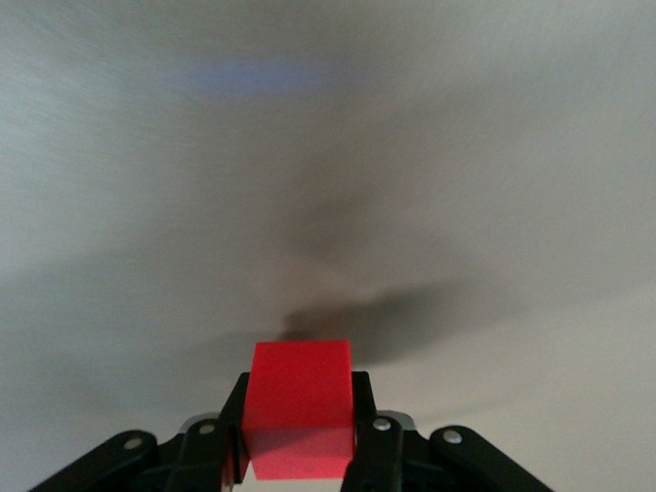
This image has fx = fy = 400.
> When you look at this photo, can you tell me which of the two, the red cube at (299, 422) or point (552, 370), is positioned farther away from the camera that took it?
Point (552, 370).
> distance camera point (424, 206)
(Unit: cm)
12.9 cm.
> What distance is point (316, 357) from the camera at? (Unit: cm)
14.2 cm.
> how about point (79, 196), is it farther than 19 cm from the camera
Nope.
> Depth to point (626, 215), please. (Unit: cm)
13.1 cm.
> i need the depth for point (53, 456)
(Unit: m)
0.218 m.
